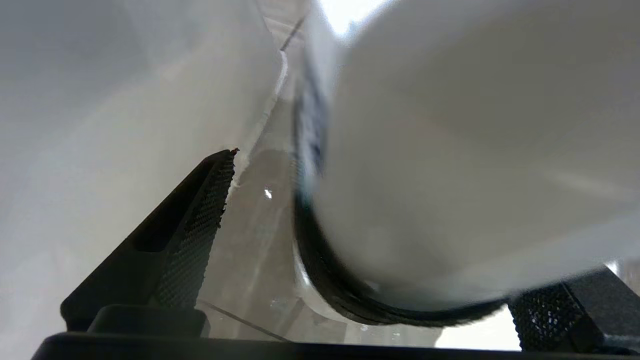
How far are the surface at (221, 235) and the surface at (273, 95) from each other? I need it in inches. No need to be exact. Write numbers in words. Answer: five inches
Is the surface at (221, 235) at less than 20 inches from the camera? (Y/N) Answer: Y
please estimate depth for the surface at (273, 95)
I need it in inches. No need to be exact. Write numbers in words. Answer: eleven inches
Is the surface at (286, 126) out past 4.5 inches from the camera? (Y/N) Answer: Y
